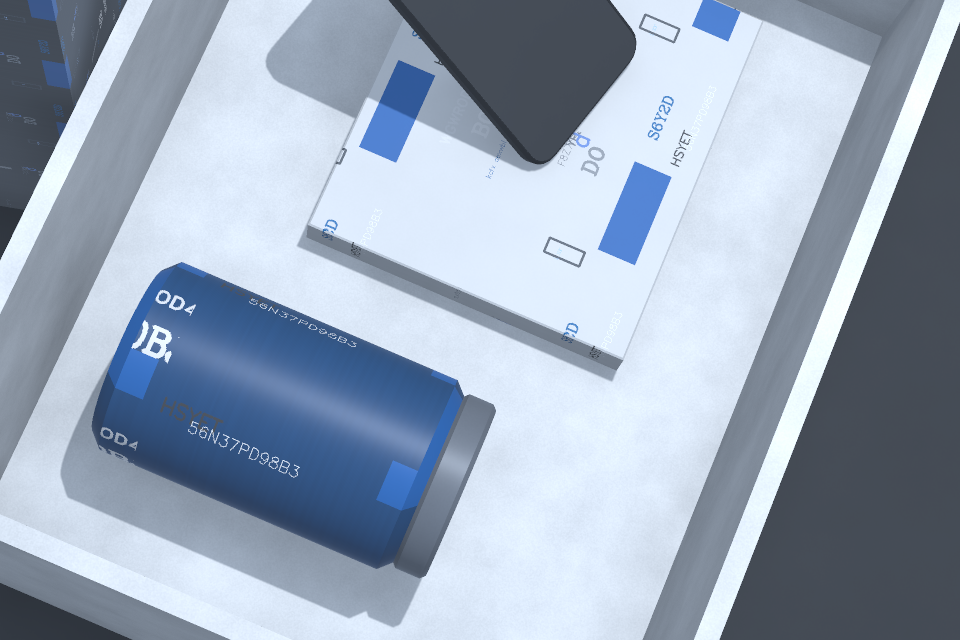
From where the picture was taken, the jar at (290, 420) is about 999 mm away.
From where the picture was taken, the box at (554, 218) is about 1096 mm away.
From where the picture was taken, the surface at (622, 203) is about 1100 mm away.
